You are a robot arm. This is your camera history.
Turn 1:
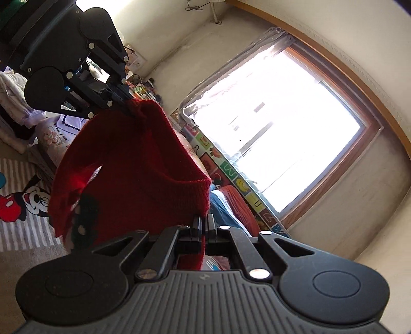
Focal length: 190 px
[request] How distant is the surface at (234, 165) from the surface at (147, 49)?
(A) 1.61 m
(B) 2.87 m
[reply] (A) 1.61 m
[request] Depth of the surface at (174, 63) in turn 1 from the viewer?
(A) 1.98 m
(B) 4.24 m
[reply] (A) 1.98 m
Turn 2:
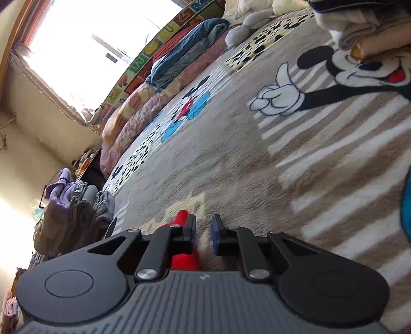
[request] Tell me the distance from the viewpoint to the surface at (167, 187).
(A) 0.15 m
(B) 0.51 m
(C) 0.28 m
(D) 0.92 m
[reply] (C) 0.28 m
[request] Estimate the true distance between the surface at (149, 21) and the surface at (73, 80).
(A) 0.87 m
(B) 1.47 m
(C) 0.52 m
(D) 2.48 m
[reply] (A) 0.87 m
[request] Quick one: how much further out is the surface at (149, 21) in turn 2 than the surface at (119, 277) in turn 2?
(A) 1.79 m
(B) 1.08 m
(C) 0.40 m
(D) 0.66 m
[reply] (B) 1.08 m
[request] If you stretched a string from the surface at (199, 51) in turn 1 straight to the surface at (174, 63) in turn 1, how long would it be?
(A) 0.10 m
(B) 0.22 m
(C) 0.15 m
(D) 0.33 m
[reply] (D) 0.33 m
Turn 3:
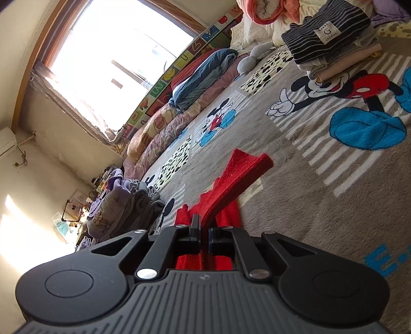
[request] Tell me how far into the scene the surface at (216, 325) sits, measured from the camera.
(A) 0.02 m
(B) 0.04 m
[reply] (B) 0.04 m
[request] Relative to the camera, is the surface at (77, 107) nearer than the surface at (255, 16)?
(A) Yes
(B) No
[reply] (B) No
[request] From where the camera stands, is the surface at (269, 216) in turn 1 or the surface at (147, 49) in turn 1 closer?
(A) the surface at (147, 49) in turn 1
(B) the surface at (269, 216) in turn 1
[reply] (B) the surface at (269, 216) in turn 1
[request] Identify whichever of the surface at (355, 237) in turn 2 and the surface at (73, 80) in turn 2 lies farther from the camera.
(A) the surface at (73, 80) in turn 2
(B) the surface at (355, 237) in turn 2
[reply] (A) the surface at (73, 80) in turn 2
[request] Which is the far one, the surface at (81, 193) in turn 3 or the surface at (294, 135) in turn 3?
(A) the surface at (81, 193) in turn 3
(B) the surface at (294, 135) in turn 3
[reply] (A) the surface at (81, 193) in turn 3
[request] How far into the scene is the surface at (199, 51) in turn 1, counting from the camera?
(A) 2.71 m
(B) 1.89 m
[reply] (B) 1.89 m
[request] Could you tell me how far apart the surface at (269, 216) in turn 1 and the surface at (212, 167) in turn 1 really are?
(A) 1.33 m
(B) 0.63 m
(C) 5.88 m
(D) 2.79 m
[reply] (B) 0.63 m
